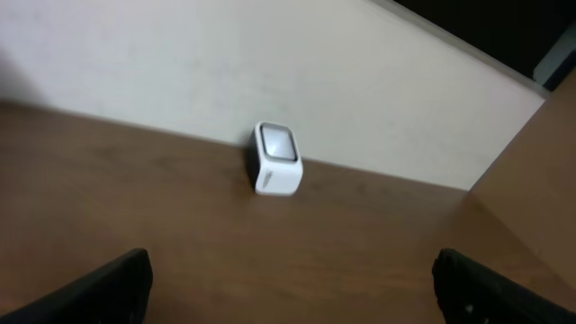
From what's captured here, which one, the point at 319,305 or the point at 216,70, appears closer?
the point at 319,305

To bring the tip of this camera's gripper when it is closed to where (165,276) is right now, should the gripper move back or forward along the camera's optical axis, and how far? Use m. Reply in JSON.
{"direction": "forward", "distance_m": 0.242}

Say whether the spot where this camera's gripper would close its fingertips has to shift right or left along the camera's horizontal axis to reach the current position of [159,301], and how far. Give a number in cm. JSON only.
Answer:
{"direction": "left", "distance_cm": 14.0}

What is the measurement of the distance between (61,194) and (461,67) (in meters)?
0.818

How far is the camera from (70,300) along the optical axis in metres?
0.066

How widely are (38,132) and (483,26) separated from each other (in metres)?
0.975

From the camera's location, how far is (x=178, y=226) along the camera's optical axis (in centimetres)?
40.2

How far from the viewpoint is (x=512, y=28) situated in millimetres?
773

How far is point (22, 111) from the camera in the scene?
1.496ft

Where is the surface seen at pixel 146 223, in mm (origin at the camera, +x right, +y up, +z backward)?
(-191, -81, -385)

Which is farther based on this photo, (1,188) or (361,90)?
(361,90)

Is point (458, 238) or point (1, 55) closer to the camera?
point (1, 55)

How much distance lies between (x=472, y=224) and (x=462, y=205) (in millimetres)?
99

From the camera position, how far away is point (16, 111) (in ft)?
1.479

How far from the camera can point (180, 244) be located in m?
0.381

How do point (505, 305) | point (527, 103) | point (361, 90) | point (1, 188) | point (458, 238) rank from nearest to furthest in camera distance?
point (505, 305), point (1, 188), point (361, 90), point (458, 238), point (527, 103)

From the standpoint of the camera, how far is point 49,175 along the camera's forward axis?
15.03 inches

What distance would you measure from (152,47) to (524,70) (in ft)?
3.288

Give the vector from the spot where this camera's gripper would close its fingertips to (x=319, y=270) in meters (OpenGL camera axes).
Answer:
(0.045, -0.130, -0.348)

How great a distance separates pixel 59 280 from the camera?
0.951ft

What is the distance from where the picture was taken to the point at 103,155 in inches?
17.74

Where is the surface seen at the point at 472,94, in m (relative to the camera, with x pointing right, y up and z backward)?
(0.476, 0.178, -0.756)

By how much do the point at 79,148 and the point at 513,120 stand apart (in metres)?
1.085

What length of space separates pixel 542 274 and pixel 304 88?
0.769m

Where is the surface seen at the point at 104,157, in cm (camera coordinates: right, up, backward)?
(-28.7, 0.7, -44.8)

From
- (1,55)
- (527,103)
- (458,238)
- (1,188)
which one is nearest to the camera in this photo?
(1,188)

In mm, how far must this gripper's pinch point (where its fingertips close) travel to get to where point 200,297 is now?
287
